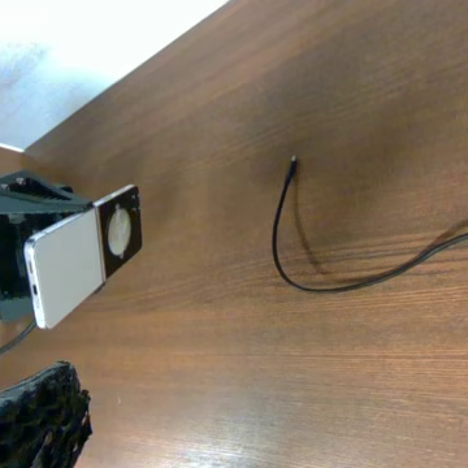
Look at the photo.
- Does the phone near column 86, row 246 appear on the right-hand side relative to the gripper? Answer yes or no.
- No.
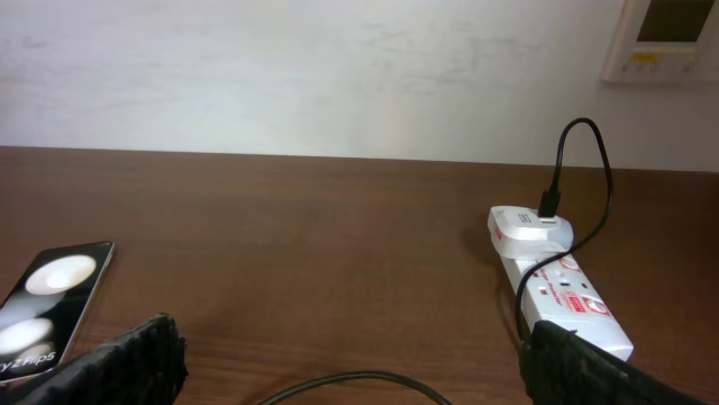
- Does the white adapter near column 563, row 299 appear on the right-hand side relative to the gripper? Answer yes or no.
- Yes.
